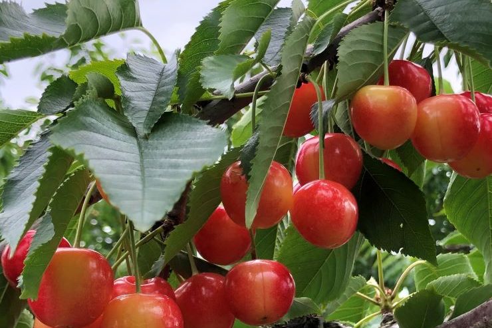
Prompt: From the camera, how far is the red cherry at pixel (268, 198) (meters)?
Response: 0.327 m.

Prompt: Quick one: depth of the green leaf at pixel (277, 112) (meters)?
Response: 0.312 m.

Prompt: From this vantage point, how far off is the cherry stem at pixel (385, 50) (meters)?
Response: 0.351 m.

Prompt: Report the depth value at the spot at pixel (369, 100). In meters, please.
Response: 0.343 m.

Prompt: Need depth of the spot at pixel (151, 210) from the camera. In meters, please.
Response: 0.241 m.

Prompt: What is the distance between the camera and the spot at pixel (282, 92) (meters)?
Response: 0.314 m.

